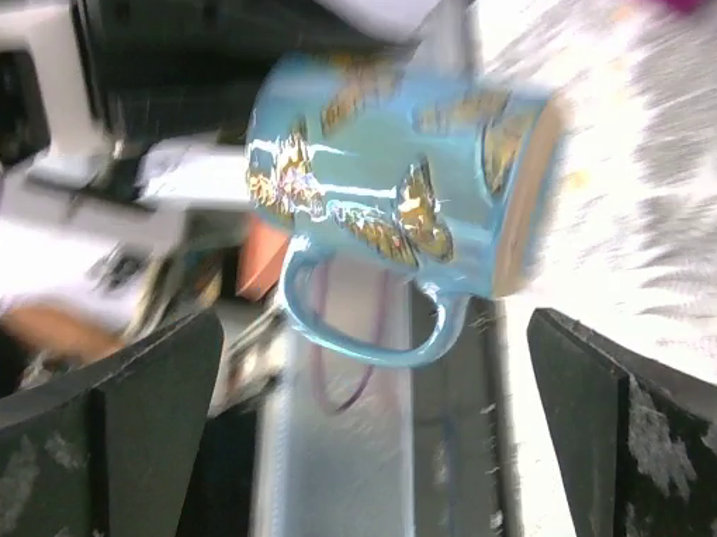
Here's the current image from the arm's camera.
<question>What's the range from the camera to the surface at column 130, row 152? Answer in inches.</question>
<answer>~8.8 inches</answer>
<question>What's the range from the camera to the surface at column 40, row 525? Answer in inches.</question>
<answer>~2.9 inches</answer>
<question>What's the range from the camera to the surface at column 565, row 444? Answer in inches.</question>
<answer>~4.8 inches</answer>
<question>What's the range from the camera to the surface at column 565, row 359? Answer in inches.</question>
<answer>~4.8 inches</answer>
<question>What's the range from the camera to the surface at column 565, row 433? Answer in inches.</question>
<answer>~4.8 inches</answer>
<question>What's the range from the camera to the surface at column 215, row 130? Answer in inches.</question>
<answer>~8.9 inches</answer>
